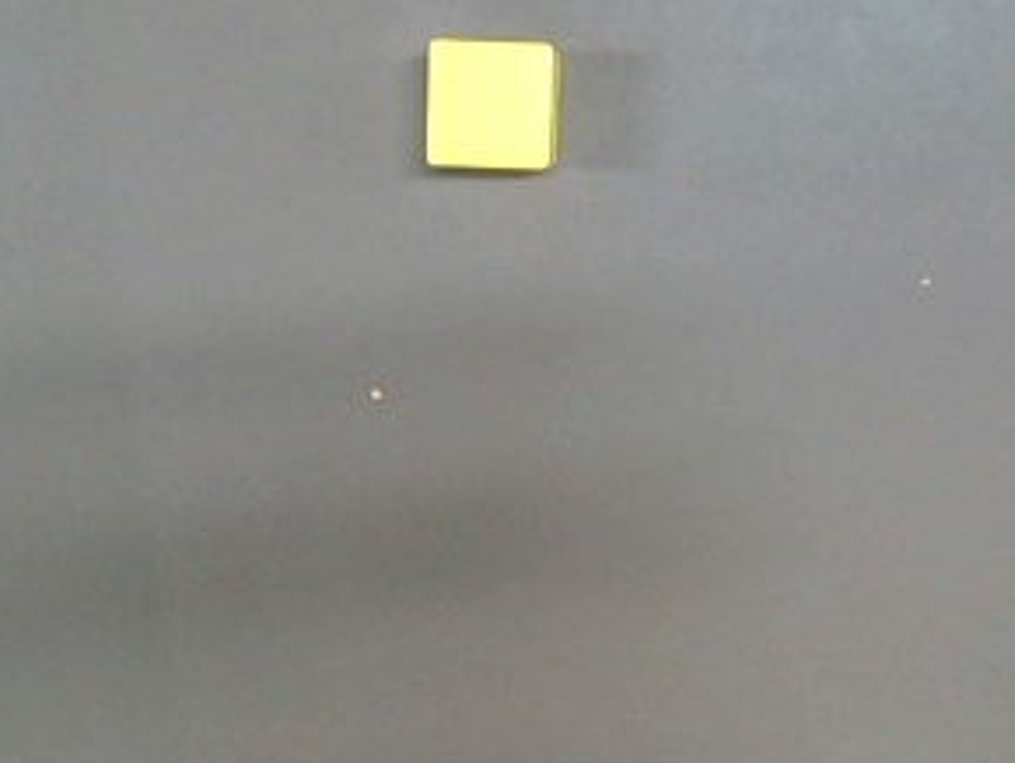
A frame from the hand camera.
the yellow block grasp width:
5.2 centimetres
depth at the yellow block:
54.3 centimetres
